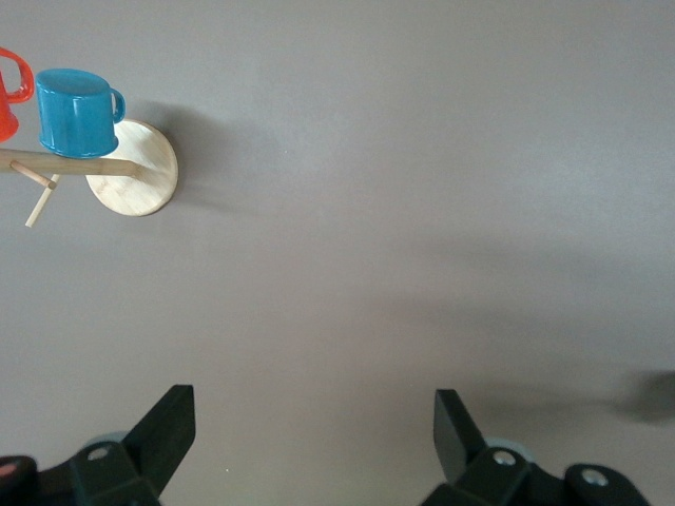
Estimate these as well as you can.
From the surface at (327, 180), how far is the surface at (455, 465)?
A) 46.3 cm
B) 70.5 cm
A) 46.3 cm
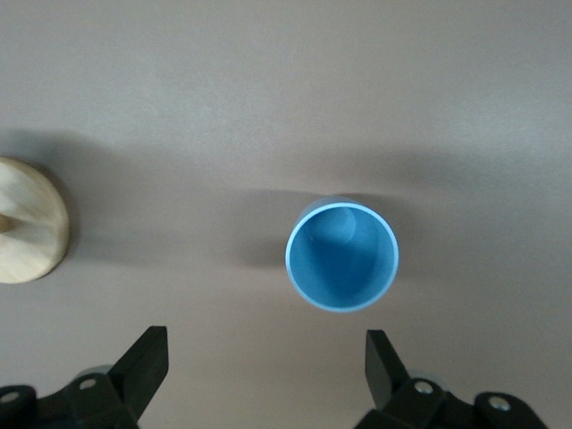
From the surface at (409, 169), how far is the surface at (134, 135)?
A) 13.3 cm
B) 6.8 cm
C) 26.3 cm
C) 26.3 cm
